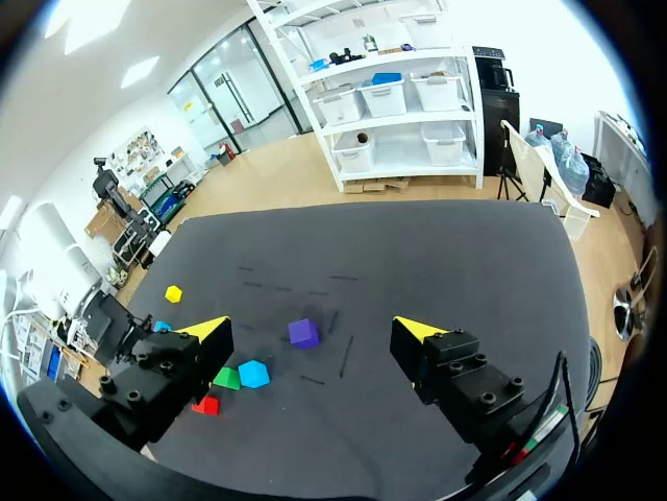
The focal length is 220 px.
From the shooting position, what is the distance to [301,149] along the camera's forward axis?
2957 millimetres

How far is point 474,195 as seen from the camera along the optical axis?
1216 mm

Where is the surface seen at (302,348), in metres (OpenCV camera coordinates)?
(-0.022, 0.145, 0.277)

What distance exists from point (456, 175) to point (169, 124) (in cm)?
555.4

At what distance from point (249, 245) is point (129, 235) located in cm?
378.1

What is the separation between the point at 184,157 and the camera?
4170 millimetres

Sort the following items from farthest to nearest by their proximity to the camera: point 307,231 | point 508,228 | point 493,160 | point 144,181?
1. point 144,181
2. point 493,160
3. point 307,231
4. point 508,228

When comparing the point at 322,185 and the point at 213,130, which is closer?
the point at 322,185

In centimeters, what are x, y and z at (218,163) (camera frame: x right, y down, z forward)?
(-239.4, -189.0, 464.2)

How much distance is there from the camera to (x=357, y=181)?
1.79 meters

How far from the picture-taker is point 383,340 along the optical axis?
9.78 inches

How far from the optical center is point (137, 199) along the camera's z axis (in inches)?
111.65

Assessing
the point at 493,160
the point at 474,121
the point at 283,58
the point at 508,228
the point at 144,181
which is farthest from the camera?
the point at 144,181

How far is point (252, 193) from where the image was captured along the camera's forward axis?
256.6 centimetres

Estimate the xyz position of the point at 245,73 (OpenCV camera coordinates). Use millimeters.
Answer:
(-1332, -3077, 2977)

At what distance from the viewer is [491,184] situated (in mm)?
1210

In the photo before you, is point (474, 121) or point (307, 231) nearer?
point (307, 231)

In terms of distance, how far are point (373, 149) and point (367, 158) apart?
13.9 cm

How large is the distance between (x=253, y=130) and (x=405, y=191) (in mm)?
3588

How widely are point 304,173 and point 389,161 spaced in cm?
106.8

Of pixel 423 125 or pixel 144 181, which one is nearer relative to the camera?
pixel 423 125

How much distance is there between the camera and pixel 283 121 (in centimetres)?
357.4

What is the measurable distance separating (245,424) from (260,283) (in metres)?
0.26
